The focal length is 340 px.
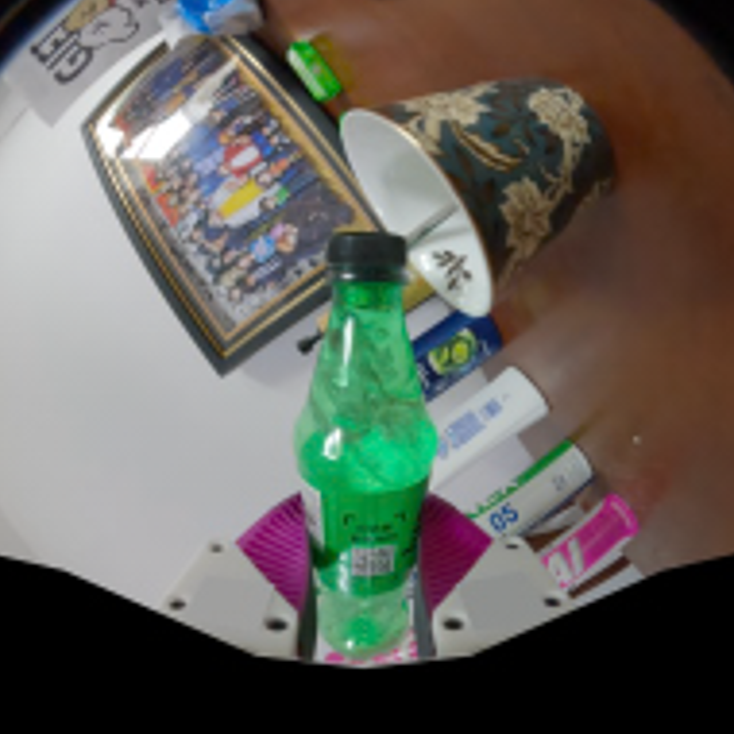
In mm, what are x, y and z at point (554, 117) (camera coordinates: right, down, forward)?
(68, -89, 81)

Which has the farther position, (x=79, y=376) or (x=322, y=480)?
(x=79, y=376)

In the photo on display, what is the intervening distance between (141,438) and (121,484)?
168 mm

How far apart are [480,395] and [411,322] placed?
0.661 ft

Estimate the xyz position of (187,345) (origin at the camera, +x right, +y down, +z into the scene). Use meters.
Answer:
(-0.310, -0.036, 0.525)

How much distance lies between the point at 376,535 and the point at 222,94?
57.0 centimetres

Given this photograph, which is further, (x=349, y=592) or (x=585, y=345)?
(x=585, y=345)

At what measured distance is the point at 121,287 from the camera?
0.48 m

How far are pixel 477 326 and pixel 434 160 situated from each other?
12.80 inches

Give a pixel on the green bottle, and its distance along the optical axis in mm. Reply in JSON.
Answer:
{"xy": [368, 426], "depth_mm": 95}

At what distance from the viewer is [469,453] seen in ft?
1.21

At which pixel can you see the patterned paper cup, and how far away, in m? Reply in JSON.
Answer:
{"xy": [504, 156], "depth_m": 0.080}

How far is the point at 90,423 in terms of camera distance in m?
0.54

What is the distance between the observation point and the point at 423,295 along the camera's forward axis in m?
0.38

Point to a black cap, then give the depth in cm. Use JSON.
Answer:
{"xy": [368, 260], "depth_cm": 9.0}

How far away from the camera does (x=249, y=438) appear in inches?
22.81

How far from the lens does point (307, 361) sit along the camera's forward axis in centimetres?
55.1

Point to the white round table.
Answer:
(48, 357)

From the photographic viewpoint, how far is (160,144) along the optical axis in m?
0.37

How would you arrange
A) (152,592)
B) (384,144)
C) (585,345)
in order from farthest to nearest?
(152,592)
(585,345)
(384,144)

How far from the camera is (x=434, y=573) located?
8.6 centimetres
